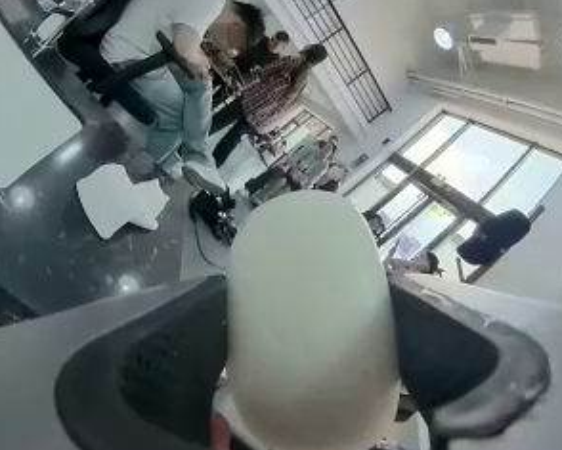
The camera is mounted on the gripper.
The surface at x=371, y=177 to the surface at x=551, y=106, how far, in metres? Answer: around 3.86 metres
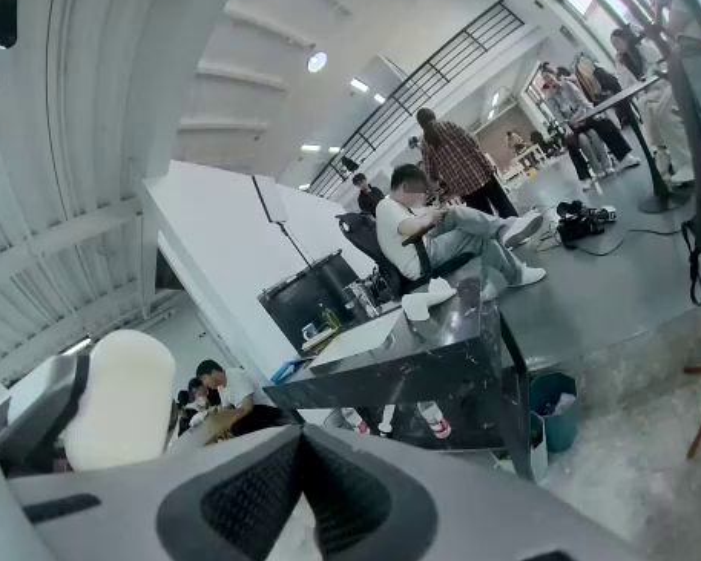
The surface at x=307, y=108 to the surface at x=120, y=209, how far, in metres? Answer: around 5.95 metres
